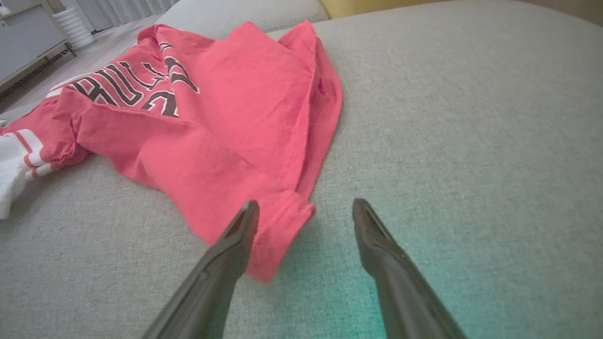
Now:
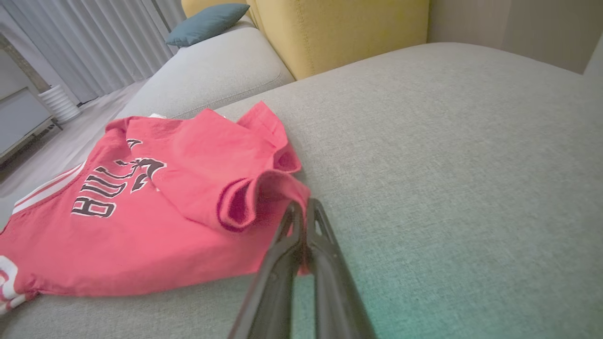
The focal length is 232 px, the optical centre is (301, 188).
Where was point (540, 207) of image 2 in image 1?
out of view
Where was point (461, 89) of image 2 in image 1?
[530, 43]
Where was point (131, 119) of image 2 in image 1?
[160, 27]
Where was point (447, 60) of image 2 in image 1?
[515, 15]
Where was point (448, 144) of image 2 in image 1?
[515, 92]
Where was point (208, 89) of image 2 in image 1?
[238, 19]
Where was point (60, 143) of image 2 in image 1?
[73, 70]
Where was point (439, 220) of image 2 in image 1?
[499, 161]
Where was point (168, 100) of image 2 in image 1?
[194, 26]
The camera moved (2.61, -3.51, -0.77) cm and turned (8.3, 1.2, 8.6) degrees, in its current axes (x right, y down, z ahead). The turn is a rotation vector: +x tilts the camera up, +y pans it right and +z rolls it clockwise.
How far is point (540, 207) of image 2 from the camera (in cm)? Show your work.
Same point in image 1: out of view, so can't triangulate
Depth by eye ≈ 14.1 cm
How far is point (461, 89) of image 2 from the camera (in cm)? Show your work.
Same point in image 1: (530, 43)
Lens distortion: too large to triangulate
Depth by eye ≈ 24.9 cm
